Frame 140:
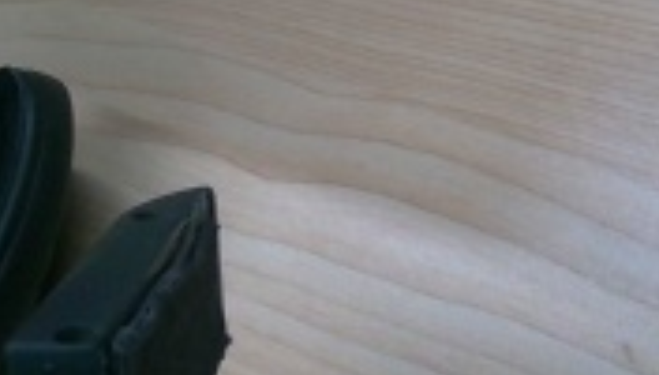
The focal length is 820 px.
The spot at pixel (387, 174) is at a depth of 194 mm.
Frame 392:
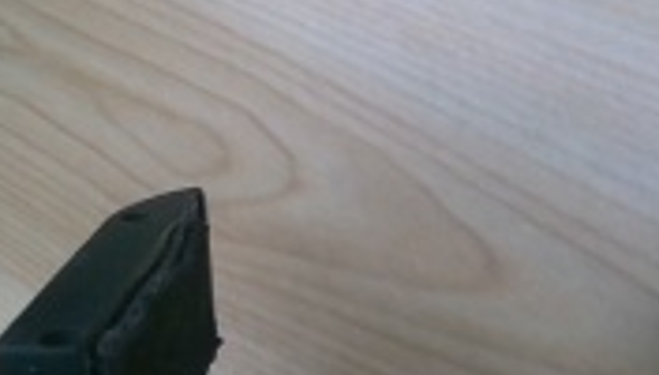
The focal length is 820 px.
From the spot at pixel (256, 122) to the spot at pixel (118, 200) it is 28 mm.
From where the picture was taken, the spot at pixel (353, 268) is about 128 mm away.
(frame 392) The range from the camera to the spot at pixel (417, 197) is 129 mm.
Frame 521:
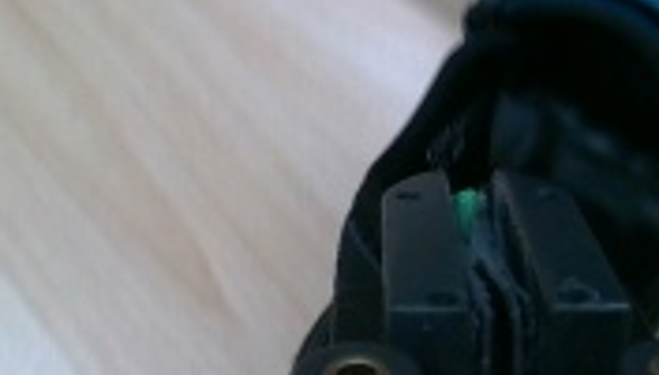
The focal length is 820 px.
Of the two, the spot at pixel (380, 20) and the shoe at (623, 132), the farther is the spot at pixel (380, 20).
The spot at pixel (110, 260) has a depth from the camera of 231 mm.
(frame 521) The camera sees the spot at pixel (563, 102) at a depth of 161 mm.
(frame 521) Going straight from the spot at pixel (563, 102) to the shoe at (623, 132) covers 13 mm.
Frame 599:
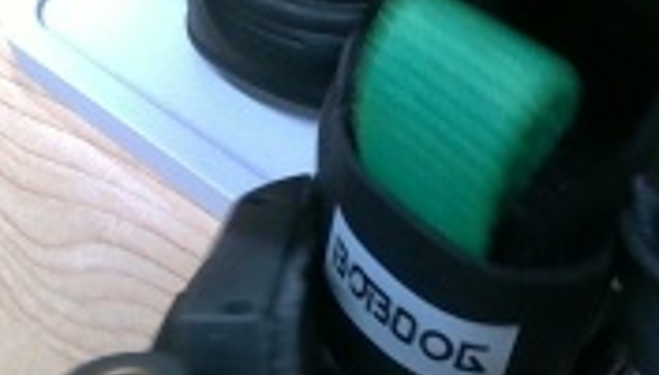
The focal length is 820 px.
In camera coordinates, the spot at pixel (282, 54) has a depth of 191 mm.
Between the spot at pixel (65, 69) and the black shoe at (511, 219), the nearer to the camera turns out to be the black shoe at (511, 219).
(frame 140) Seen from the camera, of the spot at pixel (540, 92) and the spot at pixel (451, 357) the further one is the spot at pixel (540, 92).
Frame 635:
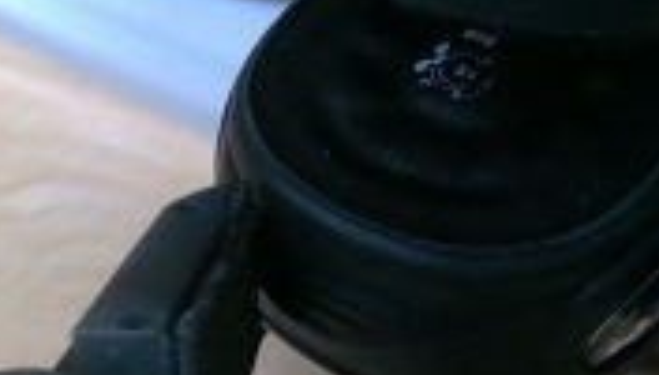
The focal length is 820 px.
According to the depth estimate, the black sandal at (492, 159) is 91 mm from the camera.
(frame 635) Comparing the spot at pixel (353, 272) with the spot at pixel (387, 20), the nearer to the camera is the spot at pixel (353, 272).
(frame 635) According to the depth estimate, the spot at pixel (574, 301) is 85 mm from the camera.
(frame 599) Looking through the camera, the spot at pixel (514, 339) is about 83 mm away.
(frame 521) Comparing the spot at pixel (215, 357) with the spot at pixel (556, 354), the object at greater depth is the spot at pixel (215, 357).
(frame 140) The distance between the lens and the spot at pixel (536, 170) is 181 mm.
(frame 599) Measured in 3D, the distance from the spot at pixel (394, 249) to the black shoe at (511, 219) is 12 mm.
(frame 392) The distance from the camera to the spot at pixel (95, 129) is 153 mm.
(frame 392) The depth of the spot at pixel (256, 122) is 144 mm.
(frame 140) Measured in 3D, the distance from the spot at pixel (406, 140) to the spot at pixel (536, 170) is 33 mm.
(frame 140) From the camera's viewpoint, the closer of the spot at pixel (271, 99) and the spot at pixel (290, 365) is the spot at pixel (290, 365).
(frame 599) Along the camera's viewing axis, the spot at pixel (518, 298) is 80 mm out.
